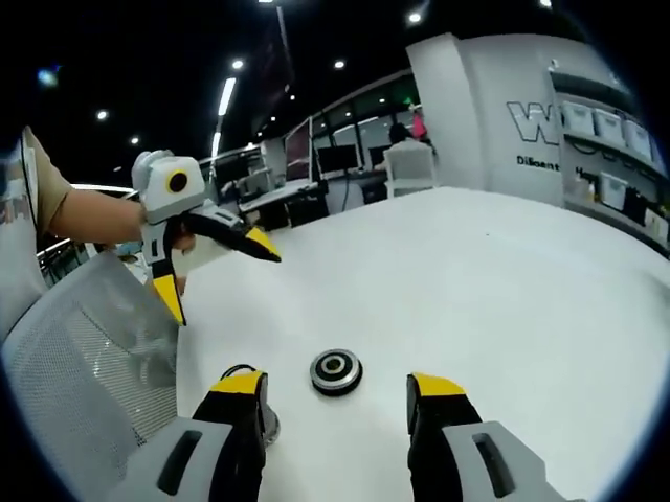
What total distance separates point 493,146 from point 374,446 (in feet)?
7.955

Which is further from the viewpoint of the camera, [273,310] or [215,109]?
[215,109]

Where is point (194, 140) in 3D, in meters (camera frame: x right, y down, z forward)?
(-2.940, -2.561, 3.286)

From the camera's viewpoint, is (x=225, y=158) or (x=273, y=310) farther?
(x=225, y=158)

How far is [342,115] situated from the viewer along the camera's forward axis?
3.715 meters

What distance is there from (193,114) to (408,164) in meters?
3.461

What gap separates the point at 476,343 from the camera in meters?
0.175

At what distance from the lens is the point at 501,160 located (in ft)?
5.016

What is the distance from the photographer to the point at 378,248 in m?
0.419

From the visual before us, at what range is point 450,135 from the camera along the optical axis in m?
1.790

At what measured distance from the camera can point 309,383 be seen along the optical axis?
176mm

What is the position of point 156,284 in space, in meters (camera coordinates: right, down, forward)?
(-0.161, 0.017, 0.147)

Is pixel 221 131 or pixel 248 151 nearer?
pixel 221 131

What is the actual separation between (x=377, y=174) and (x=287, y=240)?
1.814 m

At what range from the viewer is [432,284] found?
0.915 feet

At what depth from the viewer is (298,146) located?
74.4 cm

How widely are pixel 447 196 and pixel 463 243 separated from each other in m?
0.532

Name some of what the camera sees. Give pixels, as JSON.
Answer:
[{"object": "mesh chair", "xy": [84, 357]}]
